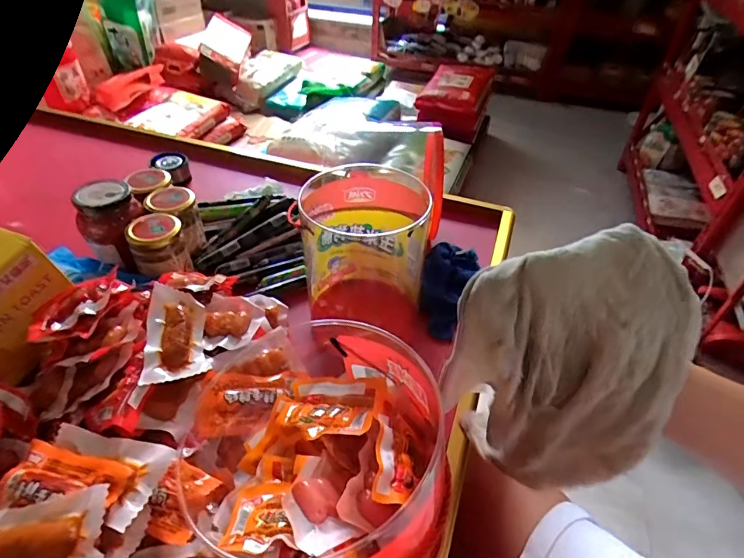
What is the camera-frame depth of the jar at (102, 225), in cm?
58.3
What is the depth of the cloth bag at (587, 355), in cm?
34.0
